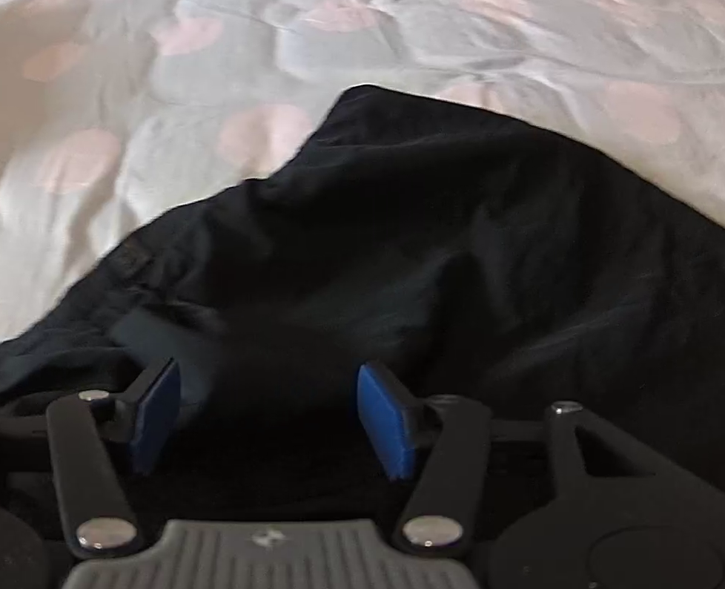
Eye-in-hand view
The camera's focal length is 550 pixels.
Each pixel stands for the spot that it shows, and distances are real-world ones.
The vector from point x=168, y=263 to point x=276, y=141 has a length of 13.4 cm.
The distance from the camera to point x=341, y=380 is 22.1 cm.
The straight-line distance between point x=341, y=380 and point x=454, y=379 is 7.1 cm.
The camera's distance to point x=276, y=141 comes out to 38.0 cm.
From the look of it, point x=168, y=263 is 29.5 cm from the camera.
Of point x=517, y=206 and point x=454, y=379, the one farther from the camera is point x=517, y=206.
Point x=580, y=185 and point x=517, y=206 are 4.6 cm apart.
